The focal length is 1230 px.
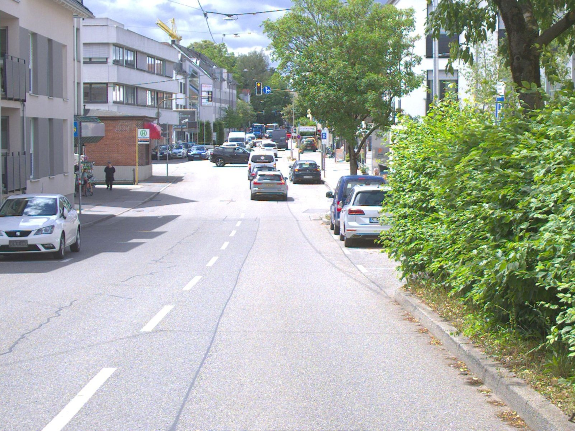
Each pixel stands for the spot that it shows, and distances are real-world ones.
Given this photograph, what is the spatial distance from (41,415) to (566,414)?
3.41 m

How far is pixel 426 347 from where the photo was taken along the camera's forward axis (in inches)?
468

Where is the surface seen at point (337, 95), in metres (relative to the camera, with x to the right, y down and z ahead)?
(1.72, -4.10, 42.37)

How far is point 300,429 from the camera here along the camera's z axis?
25.7 feet

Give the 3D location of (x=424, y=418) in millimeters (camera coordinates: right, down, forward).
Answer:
(919, 1361, 8281)

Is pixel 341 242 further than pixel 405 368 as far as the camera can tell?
Yes

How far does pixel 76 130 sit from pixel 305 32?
11.0m

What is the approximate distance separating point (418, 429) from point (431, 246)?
24.4 feet

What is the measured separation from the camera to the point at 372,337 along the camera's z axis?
42.0ft

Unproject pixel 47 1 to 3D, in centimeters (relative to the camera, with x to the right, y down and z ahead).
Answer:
(-835, -741, 4285)

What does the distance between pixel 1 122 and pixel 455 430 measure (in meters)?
30.5

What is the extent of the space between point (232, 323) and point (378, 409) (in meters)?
5.63

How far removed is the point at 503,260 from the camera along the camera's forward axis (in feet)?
30.7

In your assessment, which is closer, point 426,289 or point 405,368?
point 405,368

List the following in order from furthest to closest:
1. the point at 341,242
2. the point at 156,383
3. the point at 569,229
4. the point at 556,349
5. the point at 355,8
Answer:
the point at 355,8
the point at 341,242
the point at 156,383
the point at 556,349
the point at 569,229

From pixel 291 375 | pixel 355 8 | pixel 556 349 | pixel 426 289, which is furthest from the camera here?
pixel 355 8

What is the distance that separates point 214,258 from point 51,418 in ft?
60.3

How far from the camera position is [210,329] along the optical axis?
43.4 feet

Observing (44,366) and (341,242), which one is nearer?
(44,366)

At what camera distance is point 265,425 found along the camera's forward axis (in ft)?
26.0

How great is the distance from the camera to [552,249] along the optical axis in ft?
25.1

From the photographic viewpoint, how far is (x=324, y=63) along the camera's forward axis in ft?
141

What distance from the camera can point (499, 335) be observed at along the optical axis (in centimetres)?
1102
